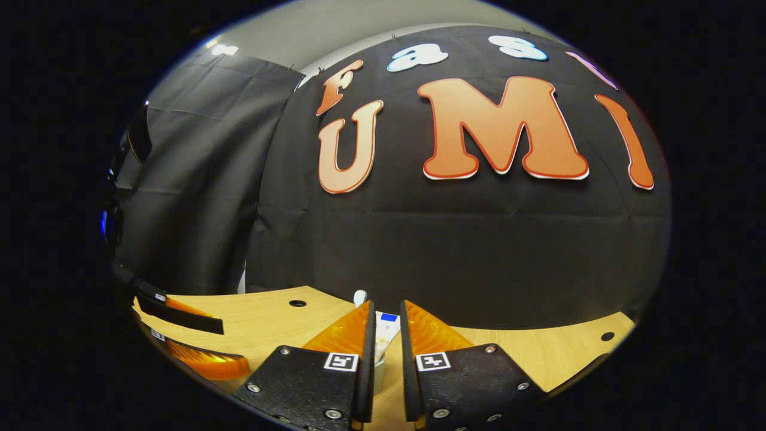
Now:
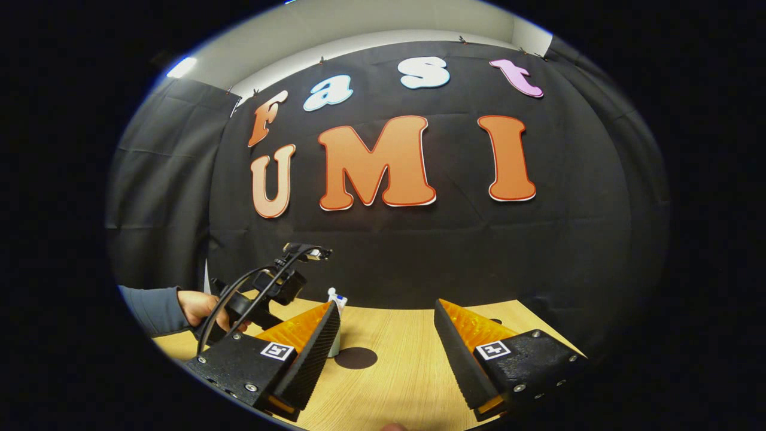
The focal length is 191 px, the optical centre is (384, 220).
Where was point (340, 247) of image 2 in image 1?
[450, 239]
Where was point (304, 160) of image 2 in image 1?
[397, 116]
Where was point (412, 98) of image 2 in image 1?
[522, 65]
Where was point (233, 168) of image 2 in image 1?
[295, 140]
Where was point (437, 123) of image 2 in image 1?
[562, 90]
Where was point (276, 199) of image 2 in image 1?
[351, 167]
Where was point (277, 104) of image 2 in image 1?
[352, 72]
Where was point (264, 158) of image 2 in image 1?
[337, 122]
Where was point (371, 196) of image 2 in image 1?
[506, 160]
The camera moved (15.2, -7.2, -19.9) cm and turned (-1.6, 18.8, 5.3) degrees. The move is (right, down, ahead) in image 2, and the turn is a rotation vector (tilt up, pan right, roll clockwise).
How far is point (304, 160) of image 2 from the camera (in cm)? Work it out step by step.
Match in image 1: (397, 116)
Lens distortion: too large to triangulate
Depth by eye ~ 61.1 cm
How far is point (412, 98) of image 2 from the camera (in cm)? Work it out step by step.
Match in image 1: (522, 65)
Lens distortion: too large to triangulate
Depth by eye ~ 49.4 cm
